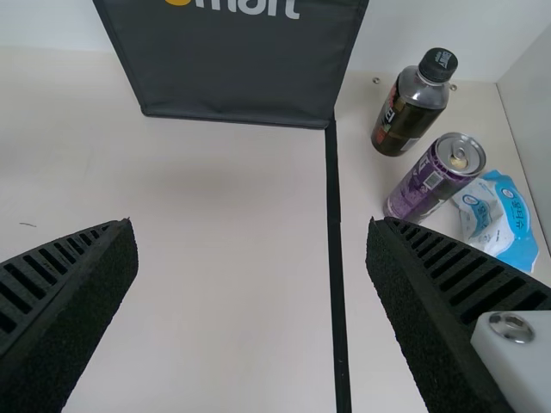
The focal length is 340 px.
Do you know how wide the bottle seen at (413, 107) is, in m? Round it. 0.07
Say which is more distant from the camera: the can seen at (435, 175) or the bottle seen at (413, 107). bottle
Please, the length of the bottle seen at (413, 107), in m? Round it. 0.17
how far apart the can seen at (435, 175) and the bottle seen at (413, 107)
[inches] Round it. 5
